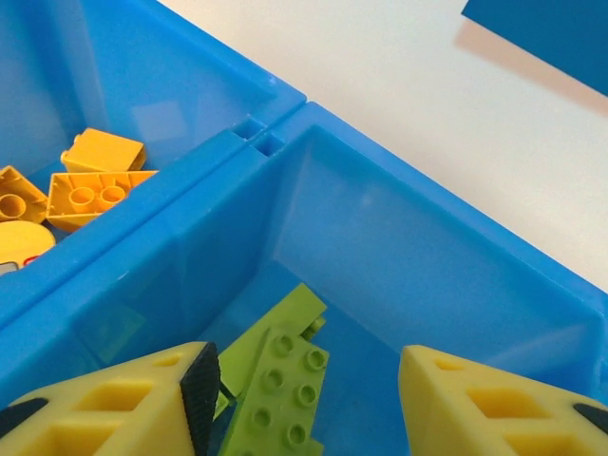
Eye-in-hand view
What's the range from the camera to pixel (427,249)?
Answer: Approx. 16.2 cm.
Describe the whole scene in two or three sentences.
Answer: Two blue plastic bins sit side by side on a pale surface, with the yellow fingers of a gripper reaching in from the bottom of the view. The nearer bin holds lime green toy bricks, and the other holds yellow-orange toy bricks and a rounded yellow piece. Part of another blue object shows at the top right.
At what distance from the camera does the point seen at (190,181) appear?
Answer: Approx. 12.5 cm.
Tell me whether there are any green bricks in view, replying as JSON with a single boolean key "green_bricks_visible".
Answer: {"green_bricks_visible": true}
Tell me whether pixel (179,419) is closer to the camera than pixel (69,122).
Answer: Yep.
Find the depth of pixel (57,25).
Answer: Approx. 19.4 cm.
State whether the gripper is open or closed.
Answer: It is open.
